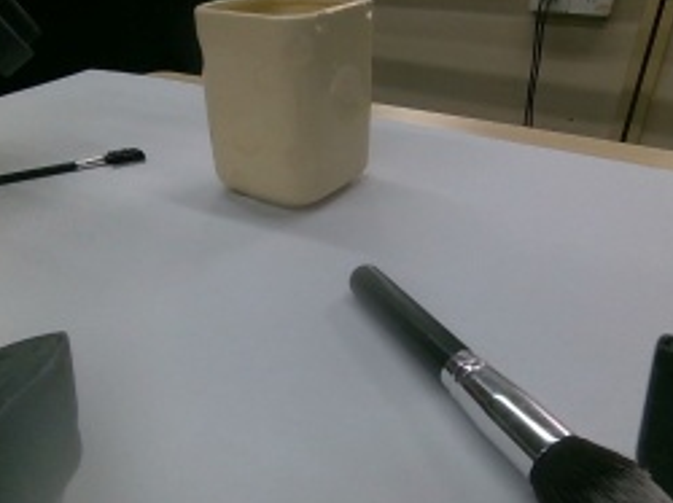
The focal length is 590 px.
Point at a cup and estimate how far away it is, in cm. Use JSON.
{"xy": [284, 92], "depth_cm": 30.9}
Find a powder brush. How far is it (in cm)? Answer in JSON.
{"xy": [488, 396], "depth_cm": 19.9}
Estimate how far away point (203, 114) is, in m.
0.52
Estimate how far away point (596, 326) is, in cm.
25.3
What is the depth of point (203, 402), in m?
0.23
